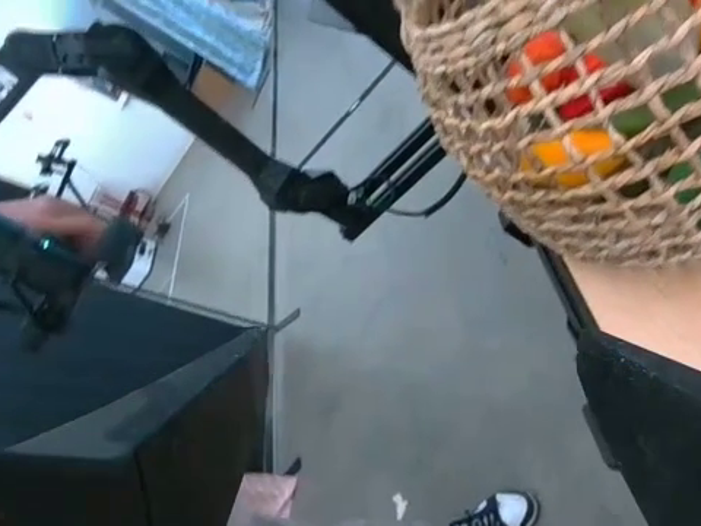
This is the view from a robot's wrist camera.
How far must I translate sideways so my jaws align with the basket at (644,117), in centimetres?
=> right by 14.1
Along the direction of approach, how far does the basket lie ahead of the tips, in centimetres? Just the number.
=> 19.4
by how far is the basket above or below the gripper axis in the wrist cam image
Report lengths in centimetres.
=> up by 4.1
